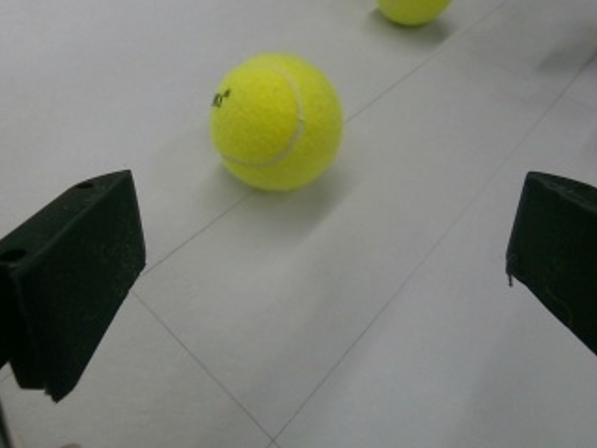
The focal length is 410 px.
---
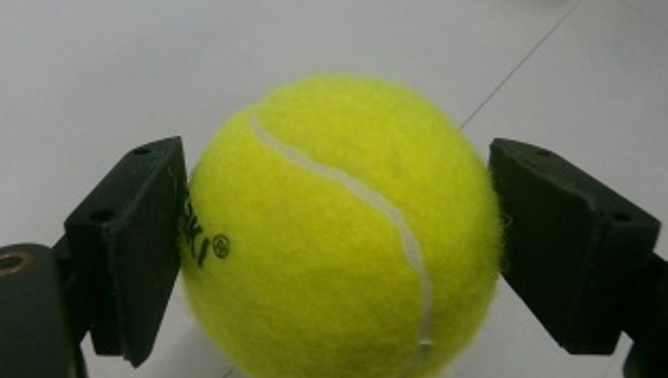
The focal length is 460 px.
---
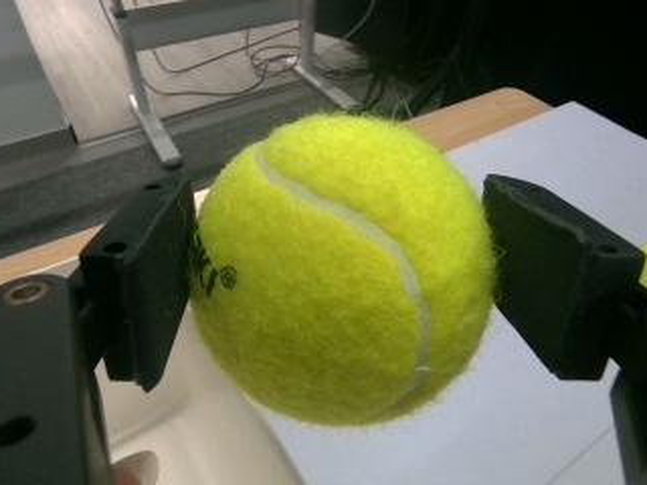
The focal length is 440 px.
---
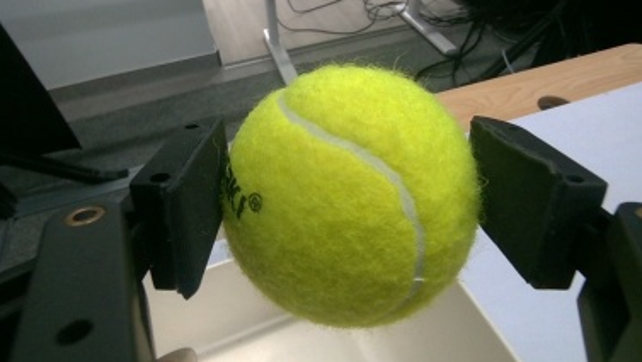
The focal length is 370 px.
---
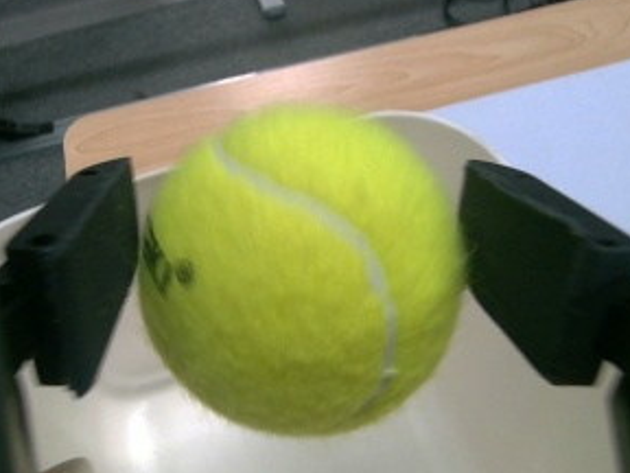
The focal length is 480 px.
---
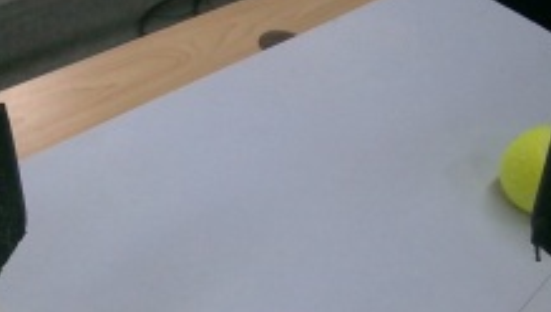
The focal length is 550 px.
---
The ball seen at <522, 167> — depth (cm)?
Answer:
39.5 cm
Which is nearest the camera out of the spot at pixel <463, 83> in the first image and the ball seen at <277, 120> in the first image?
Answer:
the ball seen at <277, 120> in the first image
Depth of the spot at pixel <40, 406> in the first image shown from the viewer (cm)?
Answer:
14.9 cm
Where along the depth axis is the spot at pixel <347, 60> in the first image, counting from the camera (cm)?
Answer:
30.3 cm
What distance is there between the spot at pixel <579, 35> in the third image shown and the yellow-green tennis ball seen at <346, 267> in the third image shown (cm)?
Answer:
143.3 cm
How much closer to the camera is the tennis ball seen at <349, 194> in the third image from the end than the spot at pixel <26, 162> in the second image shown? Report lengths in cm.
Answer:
7.2 cm
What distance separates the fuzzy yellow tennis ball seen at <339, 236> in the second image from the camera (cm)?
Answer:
8.1 cm
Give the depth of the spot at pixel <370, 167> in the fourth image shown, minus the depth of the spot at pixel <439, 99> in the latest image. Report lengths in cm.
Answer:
-42.7 cm
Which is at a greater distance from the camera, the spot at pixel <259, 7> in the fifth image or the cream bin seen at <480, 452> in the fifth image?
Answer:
the spot at pixel <259, 7> in the fifth image
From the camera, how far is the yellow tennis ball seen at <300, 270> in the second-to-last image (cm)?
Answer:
8.0 cm
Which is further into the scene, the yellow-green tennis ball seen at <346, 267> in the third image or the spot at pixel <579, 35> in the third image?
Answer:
the spot at pixel <579, 35> in the third image
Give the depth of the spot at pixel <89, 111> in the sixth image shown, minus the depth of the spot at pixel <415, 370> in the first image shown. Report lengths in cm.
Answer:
28.5 cm
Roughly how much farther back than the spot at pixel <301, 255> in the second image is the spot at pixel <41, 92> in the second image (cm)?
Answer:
8.4 cm
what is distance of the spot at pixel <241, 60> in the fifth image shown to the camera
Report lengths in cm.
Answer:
134.8 cm
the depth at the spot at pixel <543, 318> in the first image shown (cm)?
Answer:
18.8 cm
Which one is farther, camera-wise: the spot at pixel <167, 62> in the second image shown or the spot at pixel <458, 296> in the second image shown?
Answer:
the spot at pixel <167, 62> in the second image shown
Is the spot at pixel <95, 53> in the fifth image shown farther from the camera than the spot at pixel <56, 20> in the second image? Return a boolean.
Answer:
true
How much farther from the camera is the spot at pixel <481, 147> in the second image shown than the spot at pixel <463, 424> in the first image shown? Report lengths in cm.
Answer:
2.9 cm
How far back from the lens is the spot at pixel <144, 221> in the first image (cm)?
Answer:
20.3 cm
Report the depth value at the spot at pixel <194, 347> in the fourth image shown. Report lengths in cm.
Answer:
28.3 cm
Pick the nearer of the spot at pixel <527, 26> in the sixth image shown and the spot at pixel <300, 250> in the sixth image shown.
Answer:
the spot at pixel <300, 250> in the sixth image shown
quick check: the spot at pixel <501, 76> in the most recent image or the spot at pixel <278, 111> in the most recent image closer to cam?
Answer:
the spot at pixel <278, 111> in the most recent image
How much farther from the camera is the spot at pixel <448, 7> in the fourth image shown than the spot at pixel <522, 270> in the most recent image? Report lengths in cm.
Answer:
168.0 cm
